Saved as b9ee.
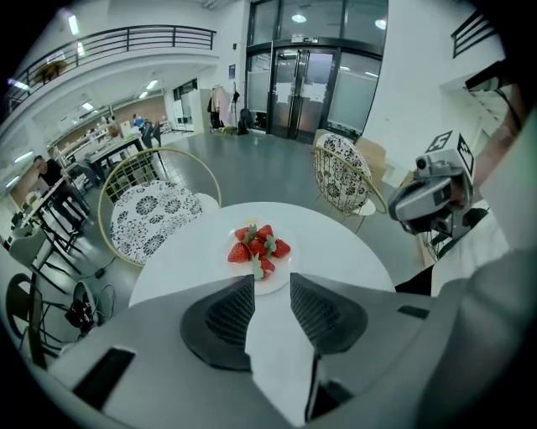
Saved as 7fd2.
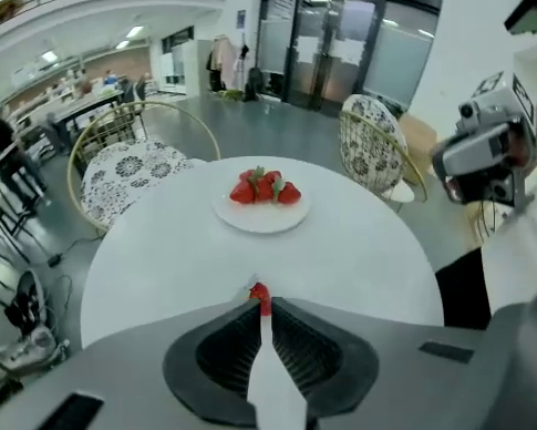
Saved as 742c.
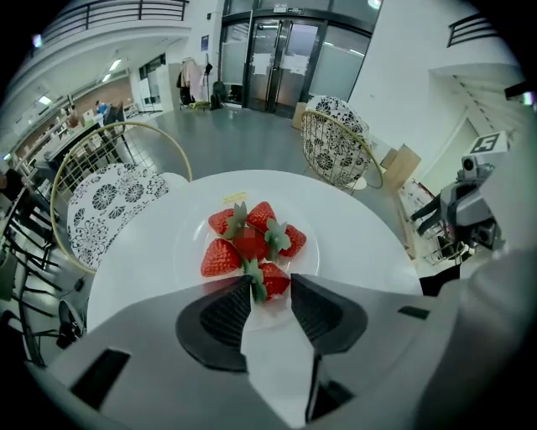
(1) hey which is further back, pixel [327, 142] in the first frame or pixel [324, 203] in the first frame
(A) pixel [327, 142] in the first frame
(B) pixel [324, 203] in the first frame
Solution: (B)
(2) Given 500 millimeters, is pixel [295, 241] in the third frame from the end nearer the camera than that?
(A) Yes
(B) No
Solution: (A)
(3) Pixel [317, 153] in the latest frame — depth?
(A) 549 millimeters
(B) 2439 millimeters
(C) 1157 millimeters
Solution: (A)
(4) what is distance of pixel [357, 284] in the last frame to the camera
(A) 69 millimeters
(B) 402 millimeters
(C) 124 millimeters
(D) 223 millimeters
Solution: (C)
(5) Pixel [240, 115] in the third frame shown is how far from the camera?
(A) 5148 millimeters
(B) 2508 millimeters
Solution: (B)
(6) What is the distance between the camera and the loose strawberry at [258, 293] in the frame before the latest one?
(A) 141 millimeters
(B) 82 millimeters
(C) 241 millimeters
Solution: (A)
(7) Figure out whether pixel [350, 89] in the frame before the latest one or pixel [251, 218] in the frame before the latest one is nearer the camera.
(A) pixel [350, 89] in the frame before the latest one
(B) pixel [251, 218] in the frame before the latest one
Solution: (B)
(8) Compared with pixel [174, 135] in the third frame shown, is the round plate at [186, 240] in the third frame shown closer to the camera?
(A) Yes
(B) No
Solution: (A)
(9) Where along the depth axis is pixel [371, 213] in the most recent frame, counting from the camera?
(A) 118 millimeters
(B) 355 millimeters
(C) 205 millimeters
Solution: (C)
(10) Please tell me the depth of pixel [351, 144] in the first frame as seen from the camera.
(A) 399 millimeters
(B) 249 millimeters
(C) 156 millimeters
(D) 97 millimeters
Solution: (A)
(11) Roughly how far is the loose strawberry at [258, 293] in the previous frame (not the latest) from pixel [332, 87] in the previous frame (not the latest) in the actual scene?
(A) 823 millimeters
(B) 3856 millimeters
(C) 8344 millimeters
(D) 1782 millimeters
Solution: (B)
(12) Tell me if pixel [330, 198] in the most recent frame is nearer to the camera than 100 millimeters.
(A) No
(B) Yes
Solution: (A)
